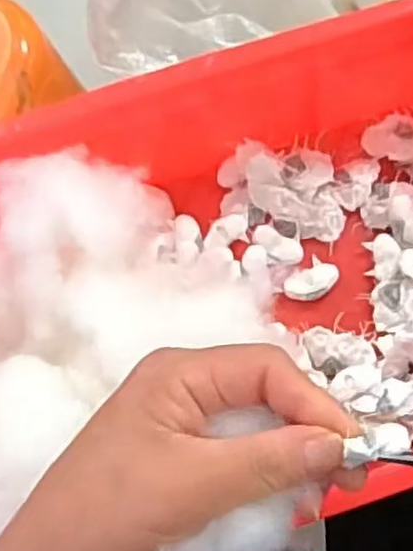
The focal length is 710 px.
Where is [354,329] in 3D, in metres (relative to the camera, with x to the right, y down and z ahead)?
(0.092, 0.034, 0.434)

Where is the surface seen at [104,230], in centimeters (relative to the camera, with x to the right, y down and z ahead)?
(-5.2, -2.2, 39.4)

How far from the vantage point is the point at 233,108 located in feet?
1.458

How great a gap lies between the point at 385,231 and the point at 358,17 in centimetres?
12.2

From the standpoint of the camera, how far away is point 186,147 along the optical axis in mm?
471

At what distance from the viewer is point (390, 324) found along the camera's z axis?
43.1 cm

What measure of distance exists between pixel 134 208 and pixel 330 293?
130mm

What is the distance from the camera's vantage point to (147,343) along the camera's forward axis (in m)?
0.377

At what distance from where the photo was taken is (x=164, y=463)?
0.247 m

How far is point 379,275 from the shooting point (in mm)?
437

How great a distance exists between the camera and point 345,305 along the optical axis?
43.9cm

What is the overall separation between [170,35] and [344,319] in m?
0.372

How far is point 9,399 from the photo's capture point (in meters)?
0.369

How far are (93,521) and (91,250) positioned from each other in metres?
0.178

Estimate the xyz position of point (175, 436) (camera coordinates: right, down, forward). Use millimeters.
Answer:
(-11, 57, 251)

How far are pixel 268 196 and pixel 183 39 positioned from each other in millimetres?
298

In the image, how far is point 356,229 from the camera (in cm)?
45.5

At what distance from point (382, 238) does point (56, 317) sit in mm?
202

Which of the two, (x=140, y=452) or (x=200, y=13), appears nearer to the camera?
(x=140, y=452)
